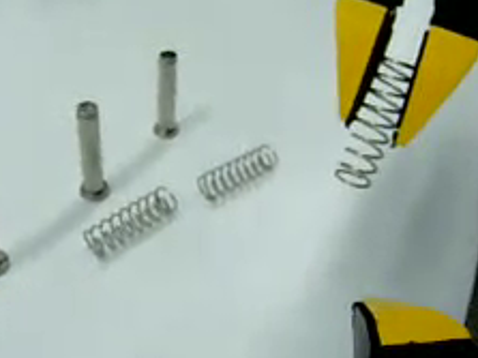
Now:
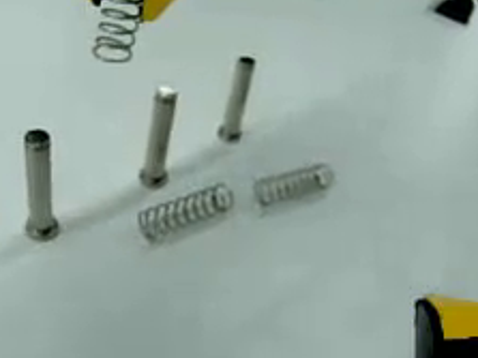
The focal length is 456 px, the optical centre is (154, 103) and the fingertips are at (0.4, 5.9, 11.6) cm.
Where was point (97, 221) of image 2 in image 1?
[46, 246]
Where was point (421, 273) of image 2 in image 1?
[381, 240]
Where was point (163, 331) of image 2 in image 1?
[126, 345]
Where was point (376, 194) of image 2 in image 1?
[321, 167]
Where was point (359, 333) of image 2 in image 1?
[323, 317]
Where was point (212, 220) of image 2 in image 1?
[160, 224]
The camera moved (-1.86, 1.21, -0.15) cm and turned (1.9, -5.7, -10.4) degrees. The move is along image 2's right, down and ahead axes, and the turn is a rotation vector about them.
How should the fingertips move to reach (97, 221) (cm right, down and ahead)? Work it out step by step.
Same point in image 1: (46, 246)
Lens distortion: too large to triangulate
Depth by eye ≈ 23.4 cm
Right of the camera ≈ -3.0 cm
Down from the camera ≈ 6.3 cm
Offset = (right, down, depth) − fingertips = (-3.0, 6.3, 23.4) − (0.4, 5.9, 11.6) = (-3.4, 0.4, 11.8) cm
Between the fingers? no
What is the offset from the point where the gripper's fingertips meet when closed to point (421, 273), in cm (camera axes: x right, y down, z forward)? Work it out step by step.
Same point in image 1: (381, 240)
Lens distortion: too large to triangulate
Depth by eye ≈ 21.8 cm
Right of the camera ≈ 15.5 cm
Down from the camera ≈ 9.9 cm
Offset = (right, down, depth) − fingertips = (15.5, 9.9, 21.8) − (0.4, 5.9, 11.6) = (15.1, 4.0, 10.2) cm
Between the fingers? no
